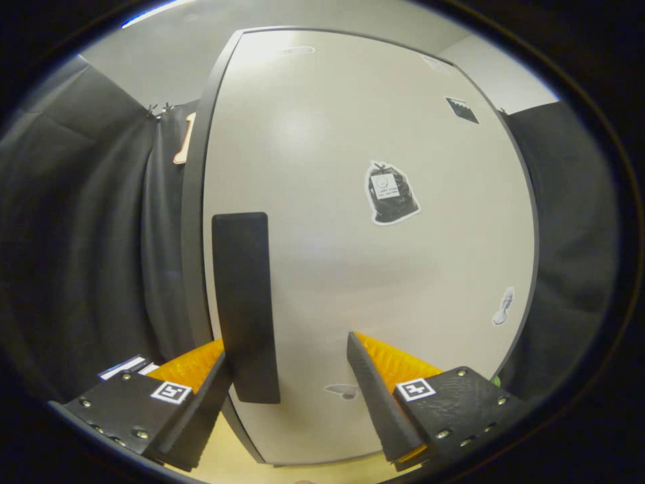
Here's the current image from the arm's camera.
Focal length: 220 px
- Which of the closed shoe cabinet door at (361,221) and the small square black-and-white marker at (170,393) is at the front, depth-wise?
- the small square black-and-white marker
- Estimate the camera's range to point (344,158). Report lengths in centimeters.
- 17.9 cm
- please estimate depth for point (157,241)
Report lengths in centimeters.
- 64.8 cm
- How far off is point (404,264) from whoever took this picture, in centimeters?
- 17.3 cm
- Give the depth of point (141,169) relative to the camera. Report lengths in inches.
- 25.5 in
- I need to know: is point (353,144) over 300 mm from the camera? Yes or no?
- no
